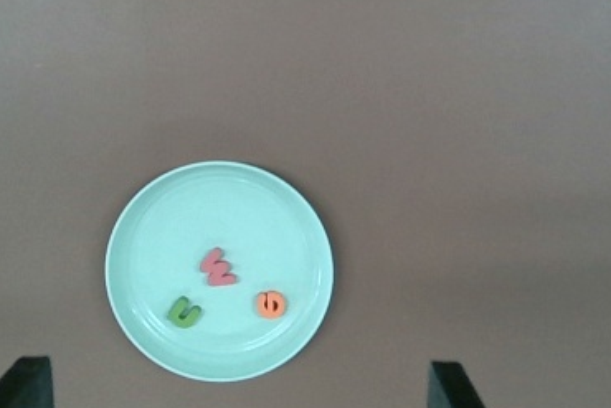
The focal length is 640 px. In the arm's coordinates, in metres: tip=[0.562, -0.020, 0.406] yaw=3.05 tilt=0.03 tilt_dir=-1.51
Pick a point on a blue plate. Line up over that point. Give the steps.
Blue plate: at (202, 207)
Spot straight below the gripper: (273, 174)
Error right in the image ~ -0.063 m
Error up in the image ~ -0.032 m
Image right, in the arm's axes = (cos(yaw), sin(yaw)) = (cos(3.05), sin(3.05)) = (-0.996, 0.091)
Image up, in the arm's axes = (-sin(yaw), cos(yaw)) = (-0.091, -0.996)
Move = error right * image right + error up * image up = -0.063 * (-0.996, 0.091) + (-0.032) * (-0.091, -0.996) = (0.066, 0.026) m
New position = tip + move = (0.562, -0.020) + (0.066, 0.026) = (0.628, 0.006) m
Length of the move = sqrt(0.066**2 + 0.026**2) = 0.071 m
Lined up already (within 0.02 m)? 0.071 >= 0.02, so no
